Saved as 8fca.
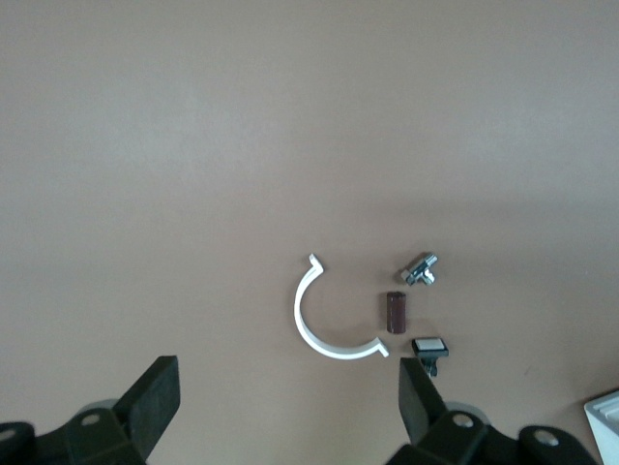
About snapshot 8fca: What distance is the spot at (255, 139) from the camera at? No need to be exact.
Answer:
The spot at (255, 139) sits about 55 centimetres away.
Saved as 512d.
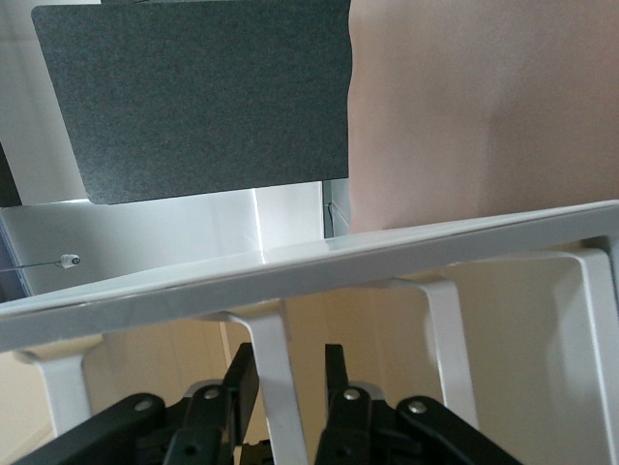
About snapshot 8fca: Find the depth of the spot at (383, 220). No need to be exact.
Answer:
I'd say 58 centimetres.
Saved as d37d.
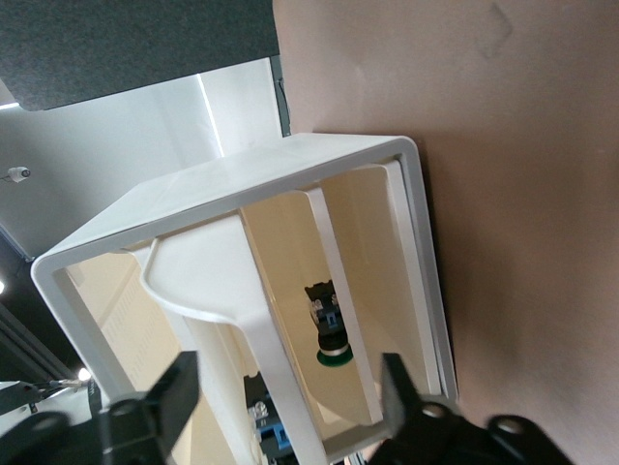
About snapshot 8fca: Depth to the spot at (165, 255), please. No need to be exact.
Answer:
Roughly 59 centimetres from the viewpoint.
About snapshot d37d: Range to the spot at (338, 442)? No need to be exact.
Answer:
Maybe 37 centimetres.
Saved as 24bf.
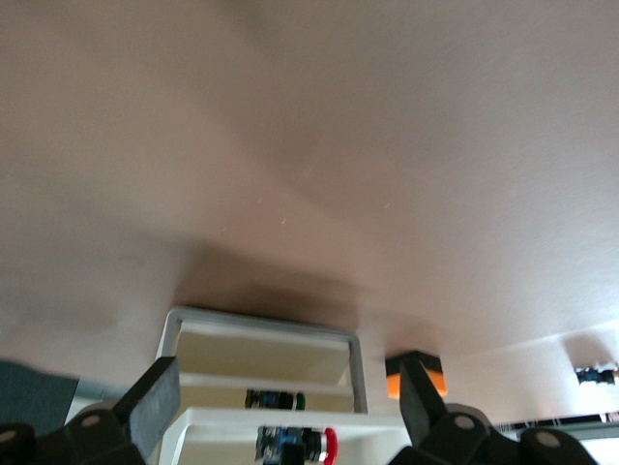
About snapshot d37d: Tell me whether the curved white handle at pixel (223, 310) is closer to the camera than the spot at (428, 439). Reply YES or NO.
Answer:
NO
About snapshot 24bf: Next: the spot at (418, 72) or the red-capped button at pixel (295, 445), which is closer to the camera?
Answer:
That would be the spot at (418, 72).
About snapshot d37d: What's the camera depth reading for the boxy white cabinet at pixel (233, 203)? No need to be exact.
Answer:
It's about 27 centimetres away.
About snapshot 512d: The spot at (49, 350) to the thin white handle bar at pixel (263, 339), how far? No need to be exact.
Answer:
Estimated: 7 centimetres.
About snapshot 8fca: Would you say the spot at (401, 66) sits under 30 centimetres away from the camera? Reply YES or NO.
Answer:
NO
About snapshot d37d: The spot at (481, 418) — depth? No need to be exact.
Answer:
Looks like 34 centimetres.
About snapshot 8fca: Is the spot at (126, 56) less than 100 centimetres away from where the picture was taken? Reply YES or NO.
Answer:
YES
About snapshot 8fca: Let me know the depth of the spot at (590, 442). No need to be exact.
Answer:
I'd say 65 centimetres.
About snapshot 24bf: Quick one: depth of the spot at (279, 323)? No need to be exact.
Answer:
The camera is 53 centimetres from the spot at (279, 323).
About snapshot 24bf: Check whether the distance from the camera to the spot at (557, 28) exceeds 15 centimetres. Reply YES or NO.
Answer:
YES
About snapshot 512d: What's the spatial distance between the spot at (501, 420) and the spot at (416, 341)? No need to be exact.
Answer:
Just about 11 centimetres.
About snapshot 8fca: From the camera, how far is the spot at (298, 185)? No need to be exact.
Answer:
Roughly 57 centimetres.
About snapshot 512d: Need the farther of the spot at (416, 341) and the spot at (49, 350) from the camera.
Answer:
Probably the spot at (416, 341).
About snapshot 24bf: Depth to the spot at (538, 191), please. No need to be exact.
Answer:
Roughly 32 centimetres.
